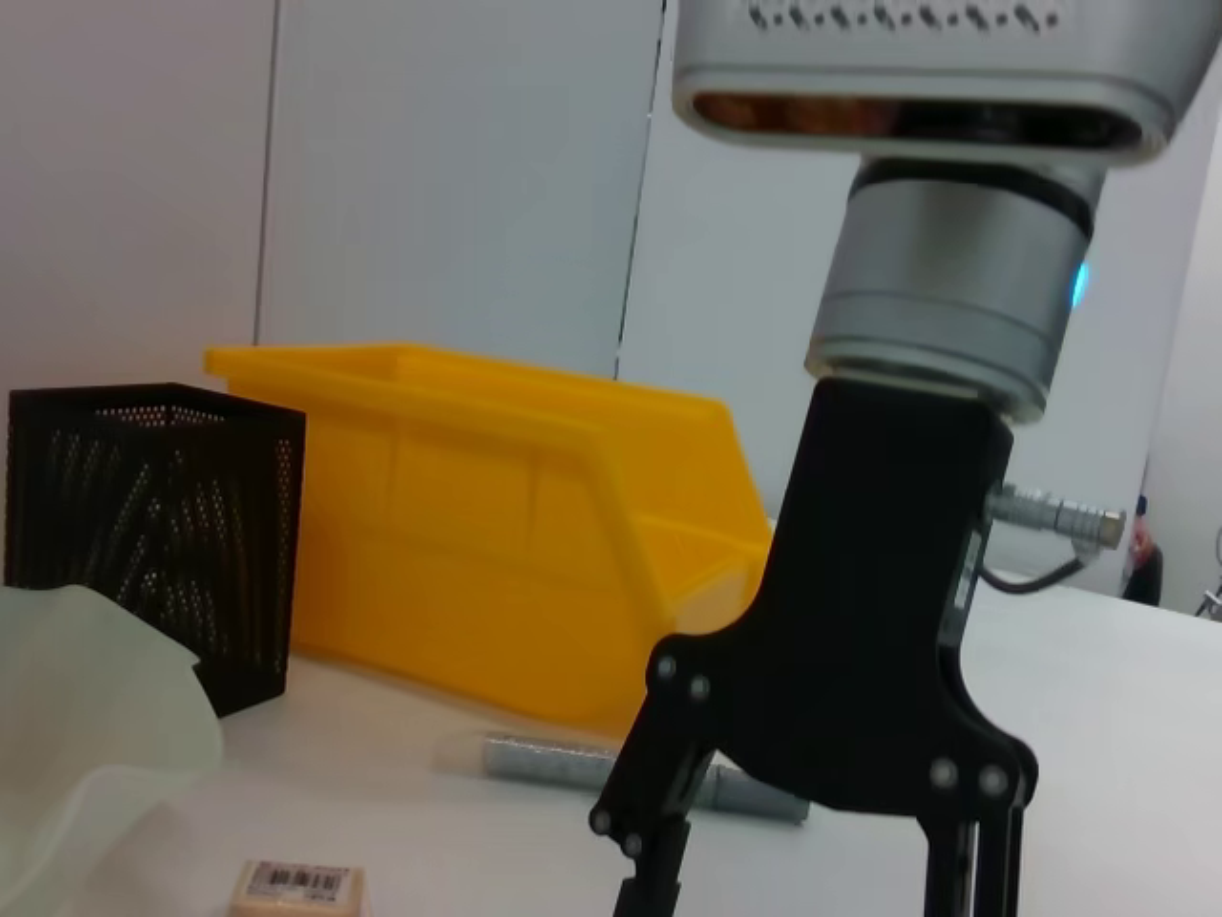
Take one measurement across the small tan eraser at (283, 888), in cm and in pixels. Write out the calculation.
Actual span ≈ 3.3 cm
Edge pixels: (235, 888), (365, 888)
Apparent span = 365 - 235 = 130 px
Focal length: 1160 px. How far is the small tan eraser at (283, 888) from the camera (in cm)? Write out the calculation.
Depth = focal length * actual span / apparent span = 1160 * 3.3 / 130 = 29.4 cm
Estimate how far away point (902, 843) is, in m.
0.40
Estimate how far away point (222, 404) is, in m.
0.45
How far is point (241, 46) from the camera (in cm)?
56.2
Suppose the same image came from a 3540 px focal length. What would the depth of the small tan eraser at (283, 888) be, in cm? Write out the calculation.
Depth = focal length * actual span / apparent span = 3540 * 3.3 / 130 = 89.9 cm
